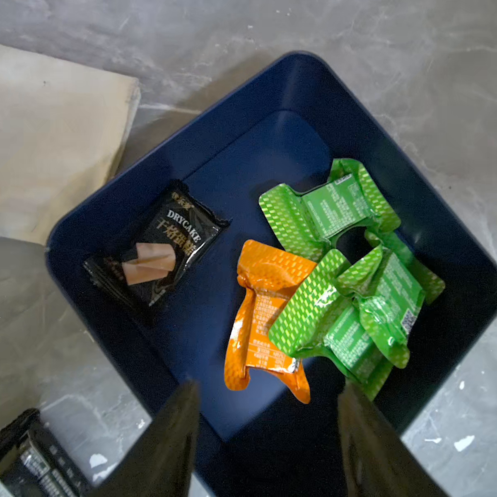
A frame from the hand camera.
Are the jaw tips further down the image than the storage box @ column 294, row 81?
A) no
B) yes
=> B
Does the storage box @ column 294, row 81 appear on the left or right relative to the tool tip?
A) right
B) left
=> A
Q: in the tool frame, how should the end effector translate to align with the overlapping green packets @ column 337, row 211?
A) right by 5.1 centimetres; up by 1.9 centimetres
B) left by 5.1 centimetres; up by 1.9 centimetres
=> A
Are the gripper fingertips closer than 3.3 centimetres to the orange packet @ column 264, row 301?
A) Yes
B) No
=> B
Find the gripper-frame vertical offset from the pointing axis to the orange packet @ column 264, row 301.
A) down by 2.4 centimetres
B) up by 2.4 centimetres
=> A
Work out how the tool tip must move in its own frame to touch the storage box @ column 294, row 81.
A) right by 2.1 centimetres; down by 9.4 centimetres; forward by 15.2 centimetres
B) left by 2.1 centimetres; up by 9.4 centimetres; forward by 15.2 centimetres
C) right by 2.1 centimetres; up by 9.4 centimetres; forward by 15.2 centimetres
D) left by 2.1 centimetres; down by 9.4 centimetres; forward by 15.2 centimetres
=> C
